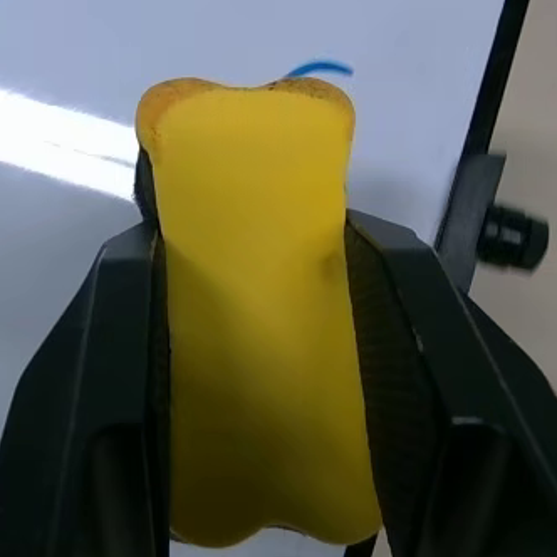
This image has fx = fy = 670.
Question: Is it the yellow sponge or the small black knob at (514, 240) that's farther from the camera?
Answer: The small black knob is more distant.

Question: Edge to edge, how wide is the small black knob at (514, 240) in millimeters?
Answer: The small black knob at (514, 240): about 13 mm.

